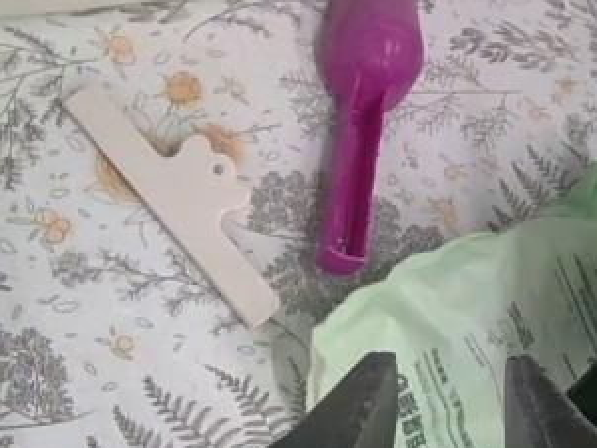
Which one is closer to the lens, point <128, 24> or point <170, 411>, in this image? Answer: Point <170, 411> is the nearer one.
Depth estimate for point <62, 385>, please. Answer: 41.4 cm from the camera.
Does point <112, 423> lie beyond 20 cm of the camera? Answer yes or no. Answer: Yes.
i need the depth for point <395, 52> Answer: Around 49.6 cm.
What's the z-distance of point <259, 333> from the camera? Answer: It's about 45.1 cm away.
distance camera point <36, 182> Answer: Maybe 44.5 cm.
